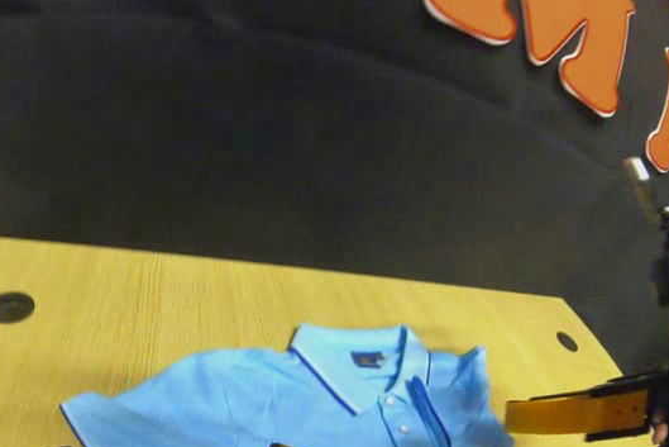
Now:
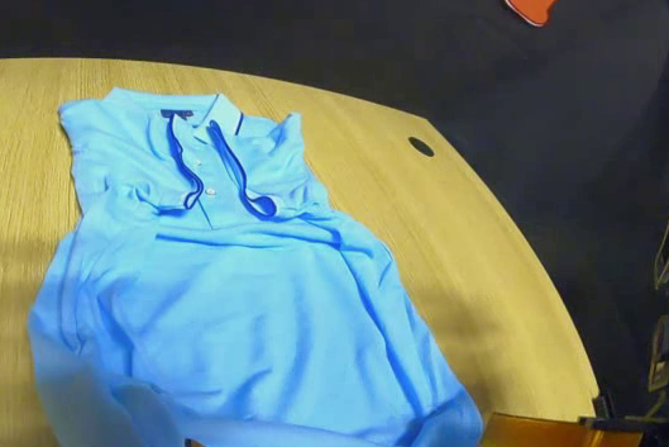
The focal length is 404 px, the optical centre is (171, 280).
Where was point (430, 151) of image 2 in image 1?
[575, 345]
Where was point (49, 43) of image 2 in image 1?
[216, 243]
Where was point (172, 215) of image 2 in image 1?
out of view
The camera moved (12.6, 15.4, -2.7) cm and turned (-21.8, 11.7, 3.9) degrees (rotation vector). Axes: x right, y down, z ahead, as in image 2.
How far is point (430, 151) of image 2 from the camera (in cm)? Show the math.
In image 1: (575, 345)
Lens distortion: too large to triangulate
Estimated depth ≈ 60.1 cm
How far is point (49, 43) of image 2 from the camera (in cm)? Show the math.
In image 1: (216, 243)
Lens distortion: too large to triangulate
Estimated depth ≈ 48.0 cm
